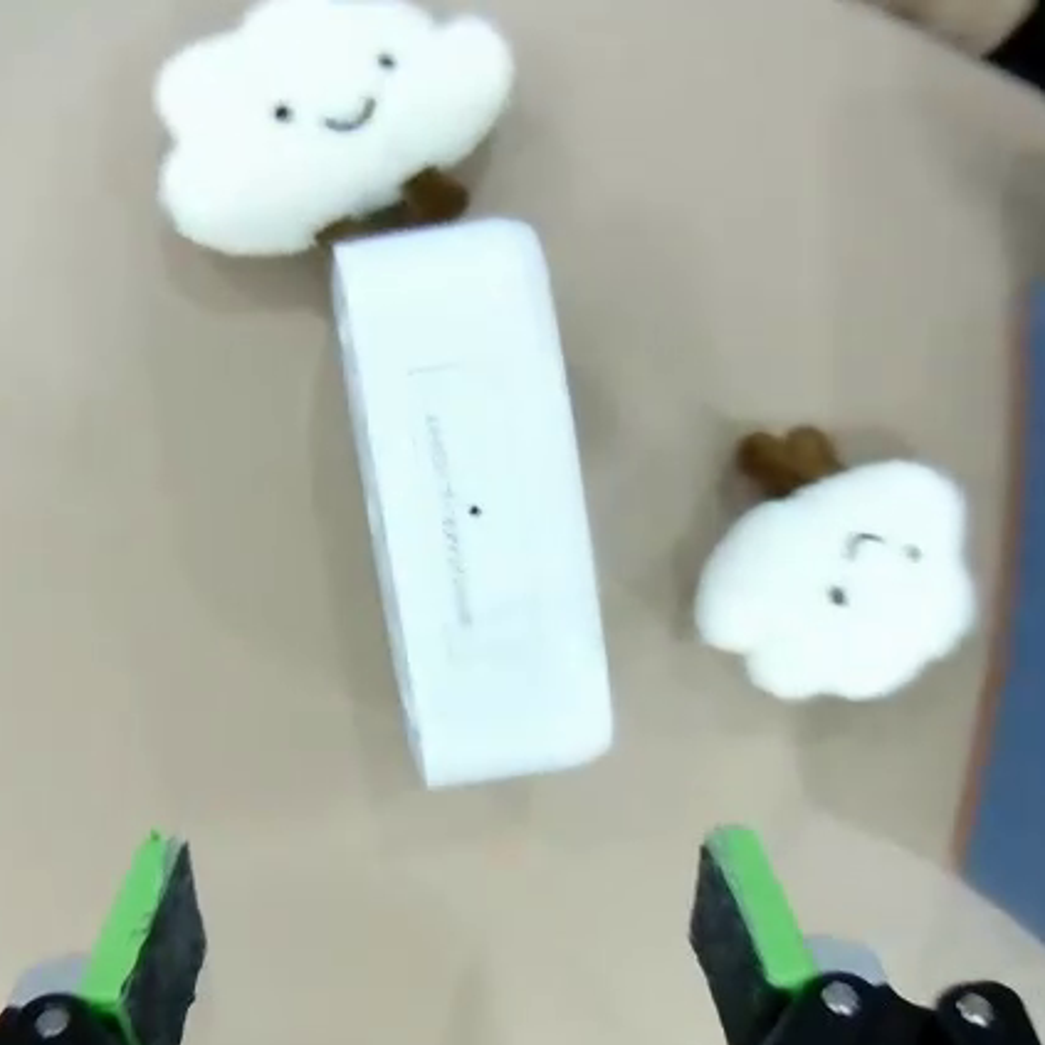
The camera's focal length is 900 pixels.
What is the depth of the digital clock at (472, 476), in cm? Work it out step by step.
Actual size ≈ 12.9 cm
Endpoints: (430, 232), (524, 775)
Apparent size = √((524 − 430)² + (775 − 232)²) = 551 px
Depth = focal length × actual size / apparent size = 900 × 12.9 / 551 = 21.1 cm
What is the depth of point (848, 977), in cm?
9.1
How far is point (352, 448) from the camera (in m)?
0.261
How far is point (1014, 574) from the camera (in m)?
0.292
